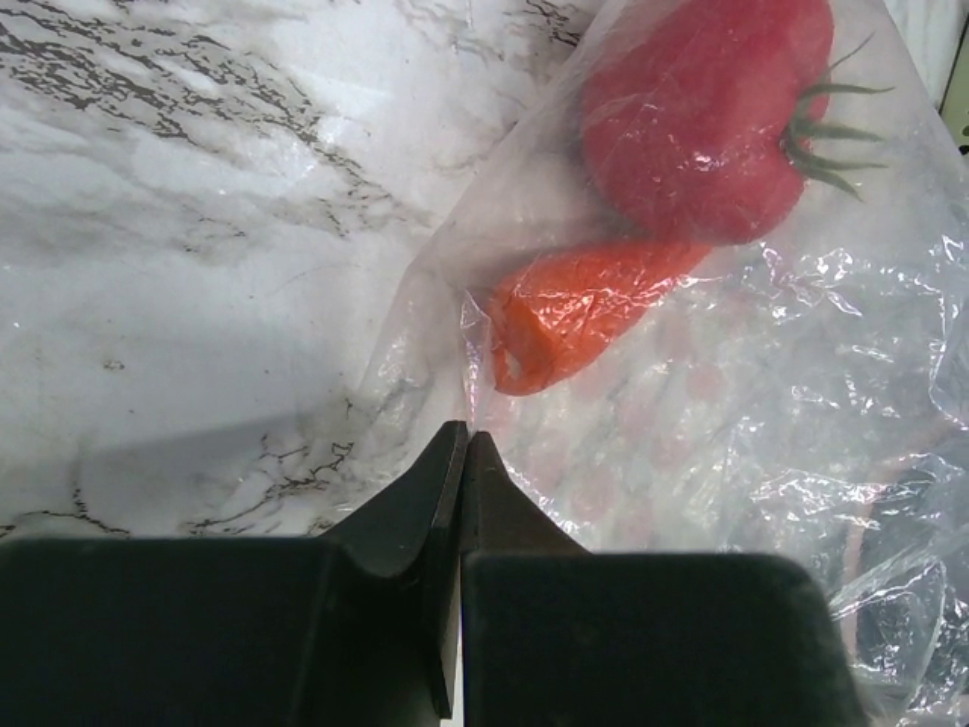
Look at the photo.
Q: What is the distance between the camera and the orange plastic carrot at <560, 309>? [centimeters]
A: 15.6
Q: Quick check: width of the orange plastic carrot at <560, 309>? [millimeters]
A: 27
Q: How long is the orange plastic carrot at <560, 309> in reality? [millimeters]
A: 68
